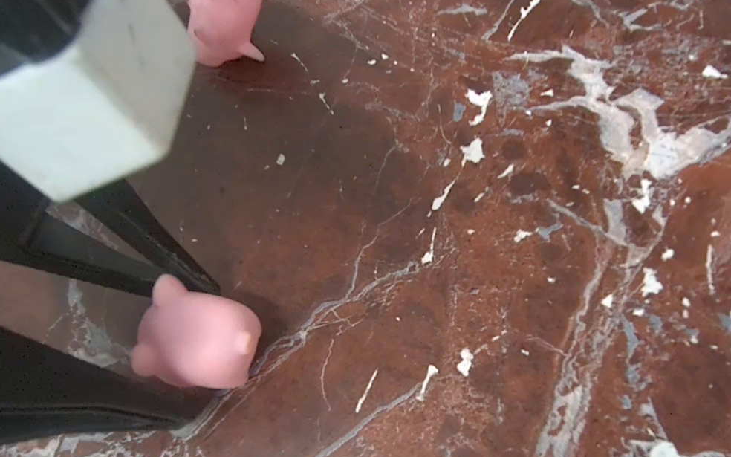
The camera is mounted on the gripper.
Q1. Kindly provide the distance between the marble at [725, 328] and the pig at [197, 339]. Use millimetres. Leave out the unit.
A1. 173

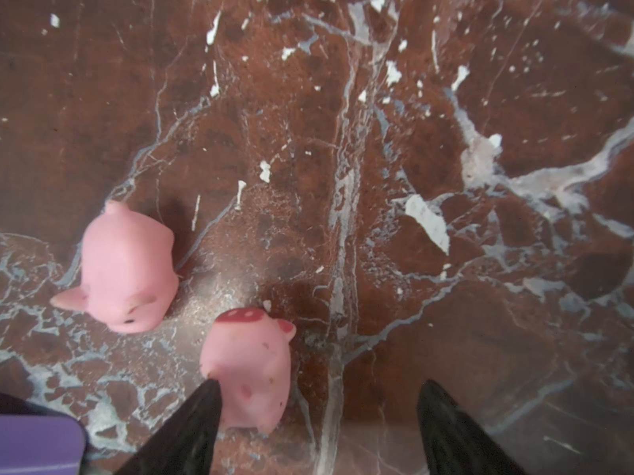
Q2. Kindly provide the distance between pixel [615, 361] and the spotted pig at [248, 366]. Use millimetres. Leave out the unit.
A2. 151

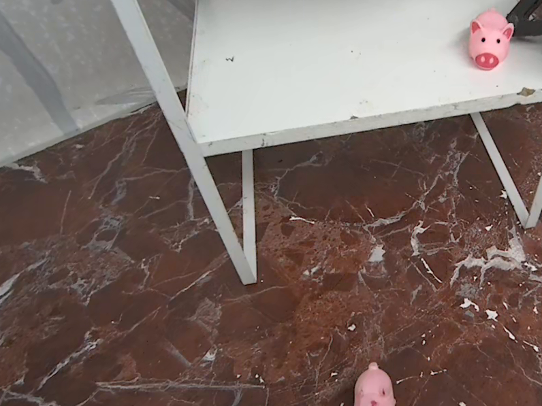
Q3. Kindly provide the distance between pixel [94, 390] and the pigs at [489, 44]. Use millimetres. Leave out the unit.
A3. 412

